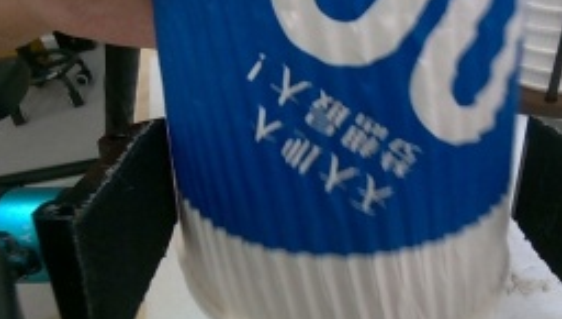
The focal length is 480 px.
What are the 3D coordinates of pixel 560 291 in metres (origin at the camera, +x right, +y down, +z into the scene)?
(0.129, 0.061, 0.211)

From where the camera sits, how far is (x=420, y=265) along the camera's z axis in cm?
9.0

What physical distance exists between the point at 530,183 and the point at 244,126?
6.4 cm

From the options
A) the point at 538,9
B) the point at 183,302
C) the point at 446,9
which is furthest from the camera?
the point at 538,9

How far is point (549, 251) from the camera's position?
92 millimetres

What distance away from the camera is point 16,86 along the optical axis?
1.259 feet

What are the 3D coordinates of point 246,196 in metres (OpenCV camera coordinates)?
(-0.006, 0.007, 0.091)

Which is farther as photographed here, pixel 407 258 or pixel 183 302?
pixel 183 302

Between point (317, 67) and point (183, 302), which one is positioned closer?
point (317, 67)

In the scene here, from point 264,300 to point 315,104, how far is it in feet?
0.14

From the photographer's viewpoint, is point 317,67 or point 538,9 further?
point 538,9

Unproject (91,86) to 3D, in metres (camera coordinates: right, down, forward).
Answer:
(-0.800, -0.305, 2.071)

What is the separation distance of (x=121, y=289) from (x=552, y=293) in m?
0.20

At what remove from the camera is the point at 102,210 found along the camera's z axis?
78mm

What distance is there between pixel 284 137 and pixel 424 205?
29 mm

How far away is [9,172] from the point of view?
1.59 meters

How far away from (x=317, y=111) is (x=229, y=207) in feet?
0.09

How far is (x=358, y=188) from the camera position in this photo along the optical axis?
0.09m

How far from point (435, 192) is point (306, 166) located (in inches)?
0.96

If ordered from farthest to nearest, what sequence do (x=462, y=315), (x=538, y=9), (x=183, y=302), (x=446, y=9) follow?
(x=538, y=9)
(x=183, y=302)
(x=462, y=315)
(x=446, y=9)

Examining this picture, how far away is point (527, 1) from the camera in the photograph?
312 mm

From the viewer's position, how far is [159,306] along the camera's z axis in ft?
0.79

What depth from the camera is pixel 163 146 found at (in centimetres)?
10.5
